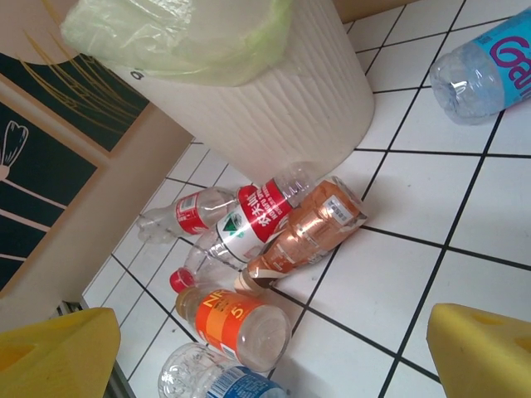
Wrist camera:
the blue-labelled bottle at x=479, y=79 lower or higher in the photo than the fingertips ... higher
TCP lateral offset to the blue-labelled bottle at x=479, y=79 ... 184 millimetres right
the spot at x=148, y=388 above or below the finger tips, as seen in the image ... below
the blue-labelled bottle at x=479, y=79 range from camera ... 282 millimetres
